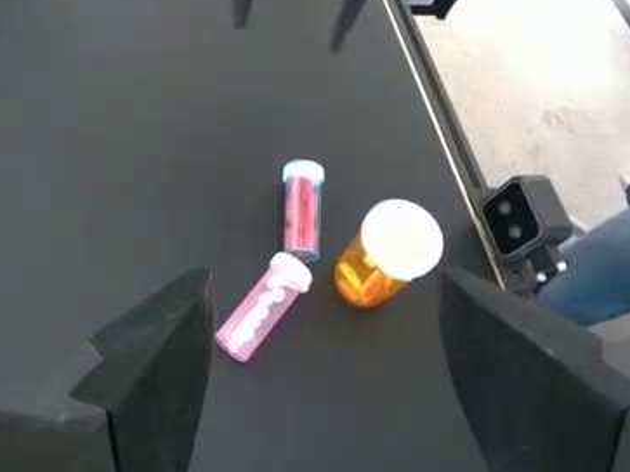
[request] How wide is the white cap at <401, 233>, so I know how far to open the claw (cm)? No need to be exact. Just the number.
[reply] 5
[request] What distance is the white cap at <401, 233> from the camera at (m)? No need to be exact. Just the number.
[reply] 0.31
